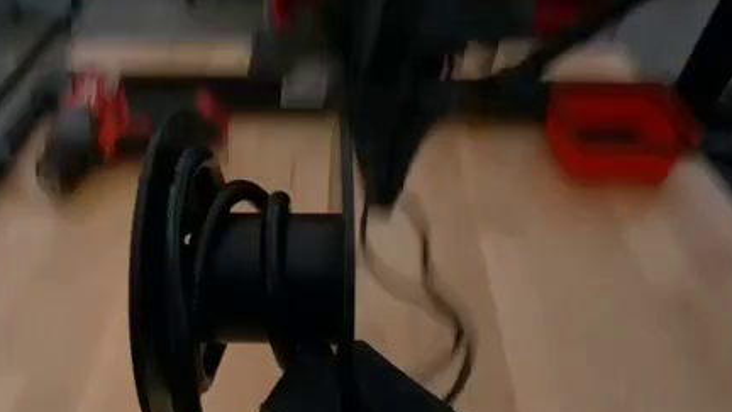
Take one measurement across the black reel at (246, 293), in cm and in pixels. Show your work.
Real size ≈ 4.3 cm
Edges: (131, 293), (353, 293)
Size in pixels = 353 - 131 = 222 px
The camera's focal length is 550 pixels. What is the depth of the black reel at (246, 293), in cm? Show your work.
Distance from the camera = focal length × real size / size in pixels = 550 × 4.3 / 222 = 10.7 cm
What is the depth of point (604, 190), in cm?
53.0
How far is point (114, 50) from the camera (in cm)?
75.9
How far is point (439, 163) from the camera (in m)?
0.57
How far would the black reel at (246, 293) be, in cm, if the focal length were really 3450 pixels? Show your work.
Distance from the camera = focal length × real size / size in pixels = 3450 × 4.3 / 222 = 66.8 cm
